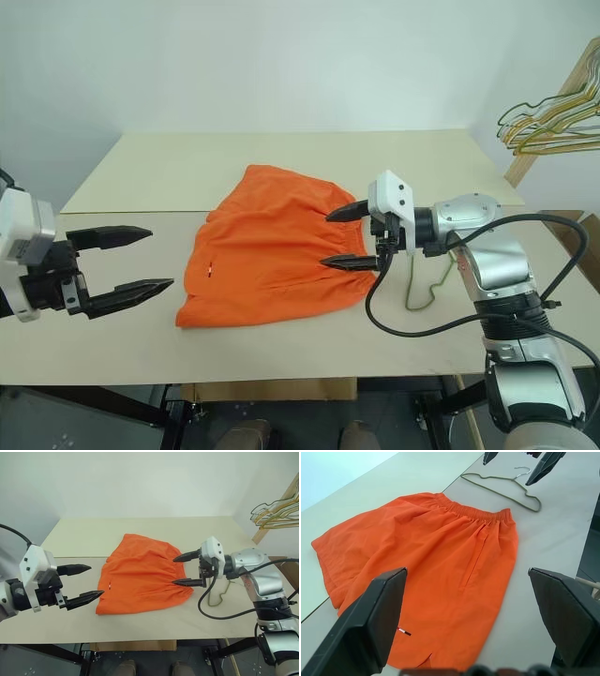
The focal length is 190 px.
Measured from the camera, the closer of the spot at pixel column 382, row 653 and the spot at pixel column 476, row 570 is the spot at pixel column 382, row 653.
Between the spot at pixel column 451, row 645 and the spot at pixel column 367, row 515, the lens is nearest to the spot at pixel column 451, row 645.
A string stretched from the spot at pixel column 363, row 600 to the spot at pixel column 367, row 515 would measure 46.9 cm.
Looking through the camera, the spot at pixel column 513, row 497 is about 48.9 cm away.
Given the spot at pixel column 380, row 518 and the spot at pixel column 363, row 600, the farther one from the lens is the spot at pixel column 380, row 518.
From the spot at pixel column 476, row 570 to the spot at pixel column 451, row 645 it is 14.1 cm.
